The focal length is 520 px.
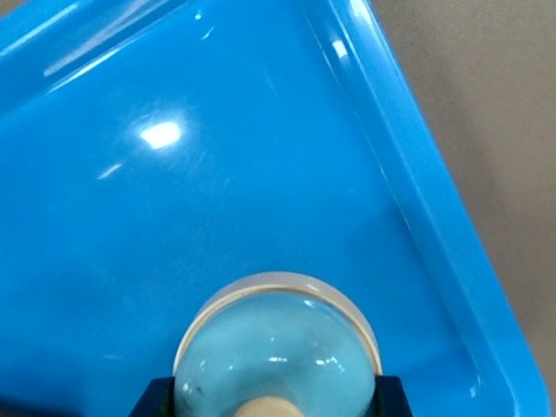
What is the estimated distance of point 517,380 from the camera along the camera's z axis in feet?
0.654

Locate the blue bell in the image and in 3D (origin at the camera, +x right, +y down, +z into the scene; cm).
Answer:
[271, 386], at (-0.1, 4.4, 12.8)

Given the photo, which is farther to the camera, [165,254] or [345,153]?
[165,254]

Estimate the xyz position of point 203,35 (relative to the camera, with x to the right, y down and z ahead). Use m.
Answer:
(-0.032, -0.075, 0.227)

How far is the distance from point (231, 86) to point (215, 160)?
1.33 inches

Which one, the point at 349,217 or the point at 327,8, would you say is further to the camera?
the point at 349,217

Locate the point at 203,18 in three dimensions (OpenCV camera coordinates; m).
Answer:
(-0.032, -0.082, 0.225)

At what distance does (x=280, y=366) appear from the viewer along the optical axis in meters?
0.129

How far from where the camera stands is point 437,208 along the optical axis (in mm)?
192

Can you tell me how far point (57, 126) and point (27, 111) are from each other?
16 mm

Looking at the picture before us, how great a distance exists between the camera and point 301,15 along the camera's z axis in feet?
0.708

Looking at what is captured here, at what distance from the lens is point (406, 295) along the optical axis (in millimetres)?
233

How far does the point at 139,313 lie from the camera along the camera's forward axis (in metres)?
0.266

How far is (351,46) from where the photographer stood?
7.37 inches

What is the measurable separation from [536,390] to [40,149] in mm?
246

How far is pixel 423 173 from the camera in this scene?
190 mm

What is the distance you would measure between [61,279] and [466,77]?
0.714 ft

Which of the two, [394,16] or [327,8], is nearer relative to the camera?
[327,8]
